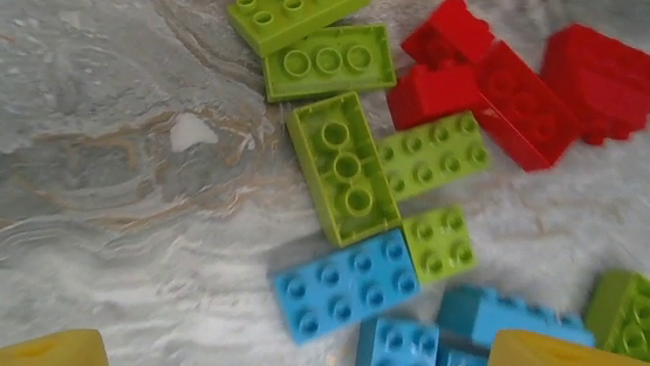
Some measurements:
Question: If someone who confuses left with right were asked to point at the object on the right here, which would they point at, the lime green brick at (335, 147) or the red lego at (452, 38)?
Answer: The lime green brick.

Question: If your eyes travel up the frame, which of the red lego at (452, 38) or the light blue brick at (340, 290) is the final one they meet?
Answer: The red lego.

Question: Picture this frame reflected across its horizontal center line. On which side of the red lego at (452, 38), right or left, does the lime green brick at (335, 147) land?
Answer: Left.

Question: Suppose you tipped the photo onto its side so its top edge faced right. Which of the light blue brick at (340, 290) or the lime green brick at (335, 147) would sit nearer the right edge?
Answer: The lime green brick.

